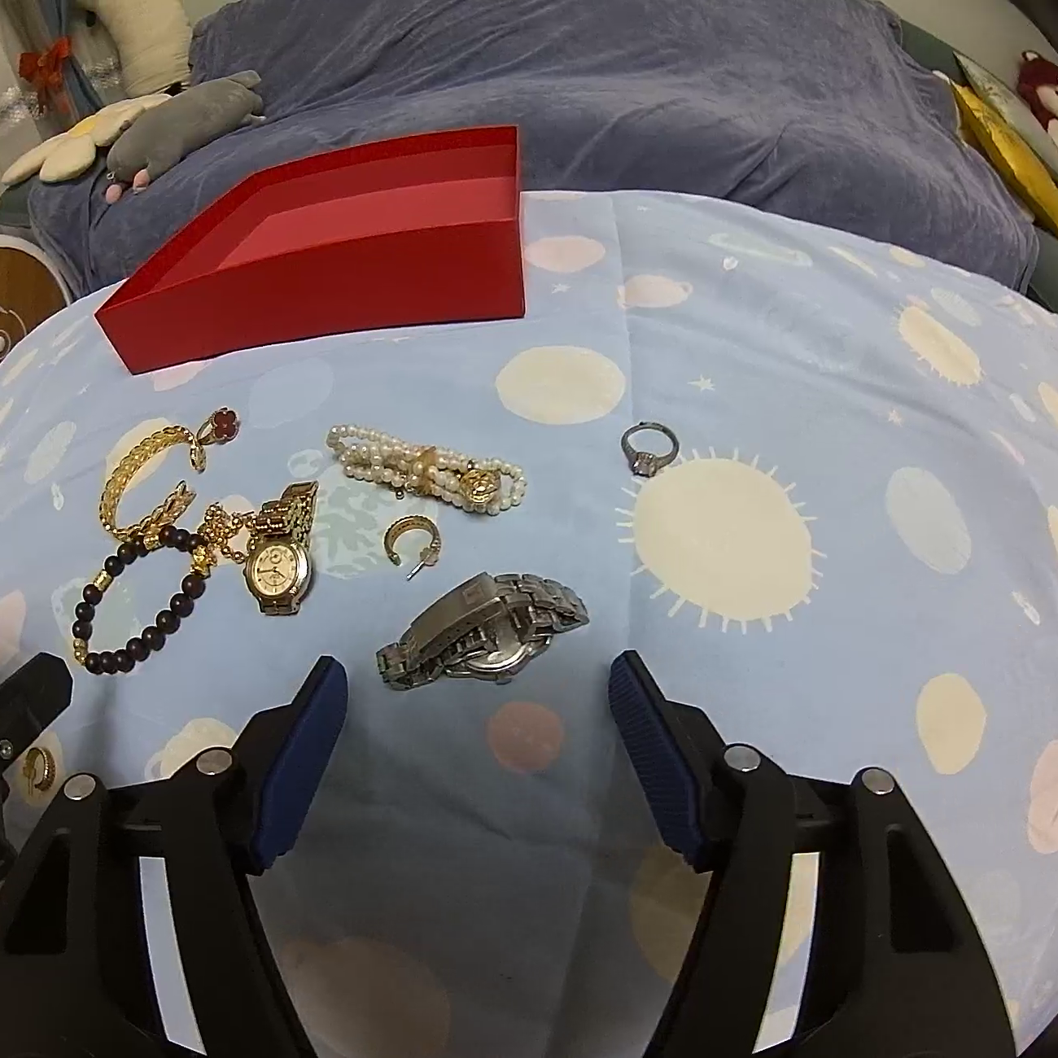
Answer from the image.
To push the red box at pixel x=344, y=269 off the farther of the photo's left and right edges, which side of it do I poke, right or left? Answer: left
If the robot turned its wrist camera as little as possible so that the spotted cloth at pixel x=800, y=343 just slipped out of view, would it turn right or left? Answer: left
